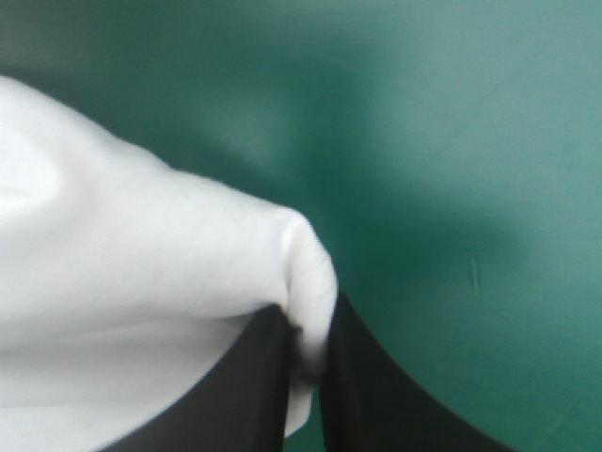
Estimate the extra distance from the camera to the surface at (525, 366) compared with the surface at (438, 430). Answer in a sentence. Depth difference is 5.3 centimetres.
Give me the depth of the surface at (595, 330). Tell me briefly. Roughly 11.3 centimetres.
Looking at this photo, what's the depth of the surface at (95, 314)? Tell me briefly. Roughly 10.9 centimetres from the viewpoint.
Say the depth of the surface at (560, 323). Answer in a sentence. It's roughly 11.3 centimetres from the lens.
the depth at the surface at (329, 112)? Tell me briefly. Around 9.9 centimetres.
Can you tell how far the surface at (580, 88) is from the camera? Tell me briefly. Roughly 9.6 centimetres.
